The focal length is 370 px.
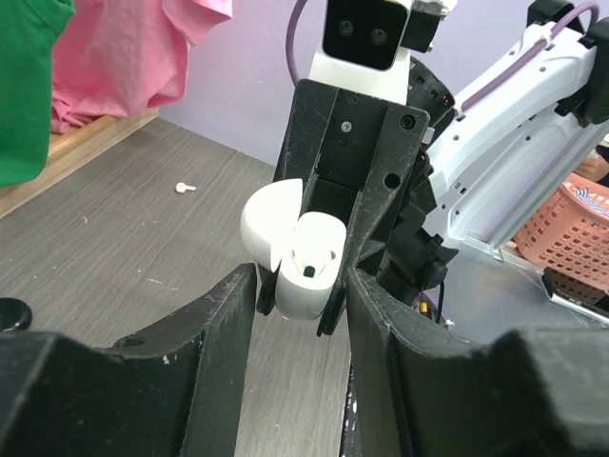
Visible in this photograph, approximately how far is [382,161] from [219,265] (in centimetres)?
37.6

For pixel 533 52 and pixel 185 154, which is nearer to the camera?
pixel 533 52

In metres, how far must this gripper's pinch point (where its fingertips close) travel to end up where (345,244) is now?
0.028

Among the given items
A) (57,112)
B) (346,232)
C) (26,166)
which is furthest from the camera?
(57,112)

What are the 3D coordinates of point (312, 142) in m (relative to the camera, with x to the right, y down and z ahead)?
(0.004, -0.044, 0.189)

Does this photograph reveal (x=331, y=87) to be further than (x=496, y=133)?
No

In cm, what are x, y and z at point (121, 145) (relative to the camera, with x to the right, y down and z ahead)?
(-31.8, -14.7, 64.2)

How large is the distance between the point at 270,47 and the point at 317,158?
1.887ft

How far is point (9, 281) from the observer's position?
397mm

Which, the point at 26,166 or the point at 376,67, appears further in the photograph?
the point at 26,166

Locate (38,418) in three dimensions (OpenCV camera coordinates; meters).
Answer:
(-0.024, 0.017, 0.033)

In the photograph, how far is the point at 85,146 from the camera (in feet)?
1.826

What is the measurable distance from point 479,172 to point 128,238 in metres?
0.454

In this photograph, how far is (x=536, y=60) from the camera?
330mm

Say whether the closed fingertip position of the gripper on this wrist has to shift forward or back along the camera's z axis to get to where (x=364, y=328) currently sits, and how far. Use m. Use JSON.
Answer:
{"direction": "back", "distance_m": 0.049}

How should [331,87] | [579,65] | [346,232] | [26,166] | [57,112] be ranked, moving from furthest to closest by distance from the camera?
[57,112]
[26,166]
[579,65]
[331,87]
[346,232]

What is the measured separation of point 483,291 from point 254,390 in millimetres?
480

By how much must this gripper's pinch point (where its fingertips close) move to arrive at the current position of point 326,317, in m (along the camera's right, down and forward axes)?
(0.011, 0.019, 0.002)

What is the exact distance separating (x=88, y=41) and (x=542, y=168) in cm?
82.8

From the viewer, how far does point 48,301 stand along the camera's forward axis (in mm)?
396

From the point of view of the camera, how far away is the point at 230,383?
99 mm

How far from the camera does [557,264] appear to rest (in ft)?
2.632

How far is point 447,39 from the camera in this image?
619mm

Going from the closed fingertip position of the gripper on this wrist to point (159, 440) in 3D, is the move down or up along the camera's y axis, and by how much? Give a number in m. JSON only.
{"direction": "down", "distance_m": 0.017}

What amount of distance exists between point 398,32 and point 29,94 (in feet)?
1.259

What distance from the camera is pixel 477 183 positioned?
0.444 m

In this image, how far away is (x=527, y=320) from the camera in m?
0.663
